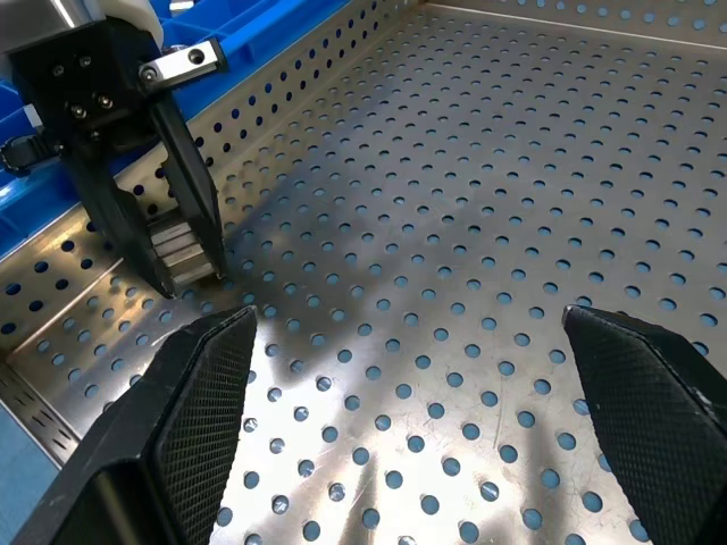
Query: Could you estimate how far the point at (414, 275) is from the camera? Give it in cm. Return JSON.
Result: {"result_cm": 21.7}
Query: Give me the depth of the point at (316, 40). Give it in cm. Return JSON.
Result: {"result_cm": 30.7}
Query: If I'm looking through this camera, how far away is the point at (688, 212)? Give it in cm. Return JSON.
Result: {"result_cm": 21.7}
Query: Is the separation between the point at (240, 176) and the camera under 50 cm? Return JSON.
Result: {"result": true}
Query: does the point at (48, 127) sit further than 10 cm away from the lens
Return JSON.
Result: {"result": true}
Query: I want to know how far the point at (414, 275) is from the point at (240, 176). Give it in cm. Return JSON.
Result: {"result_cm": 13.4}
